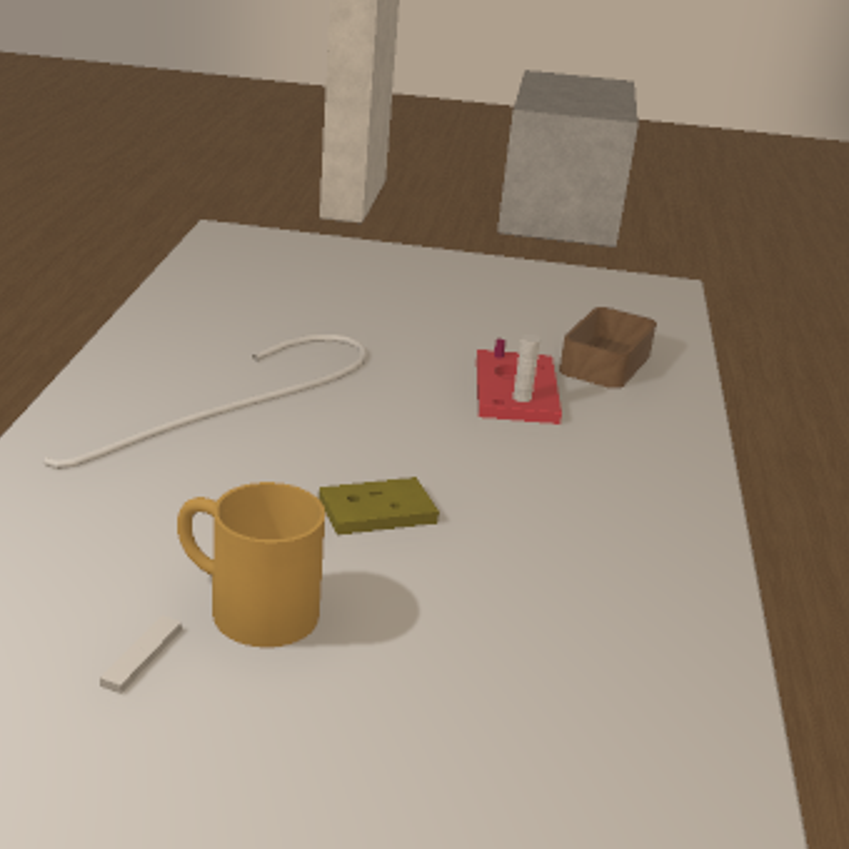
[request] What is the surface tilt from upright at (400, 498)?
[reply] 90°
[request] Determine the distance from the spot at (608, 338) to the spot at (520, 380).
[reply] 20.0 cm
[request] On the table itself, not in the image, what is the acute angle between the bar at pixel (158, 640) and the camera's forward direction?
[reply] 18°
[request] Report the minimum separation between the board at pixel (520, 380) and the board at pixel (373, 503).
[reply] 14.0 cm
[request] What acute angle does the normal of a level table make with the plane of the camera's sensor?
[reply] 28°
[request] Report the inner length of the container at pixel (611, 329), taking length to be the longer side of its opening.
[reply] 9.5 cm
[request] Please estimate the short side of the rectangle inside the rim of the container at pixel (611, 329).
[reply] 5.6 cm
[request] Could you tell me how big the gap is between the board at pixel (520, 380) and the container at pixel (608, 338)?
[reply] 0.8 cm
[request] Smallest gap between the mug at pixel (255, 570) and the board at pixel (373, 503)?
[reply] 7.3 cm
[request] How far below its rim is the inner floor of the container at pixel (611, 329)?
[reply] 3.1 cm
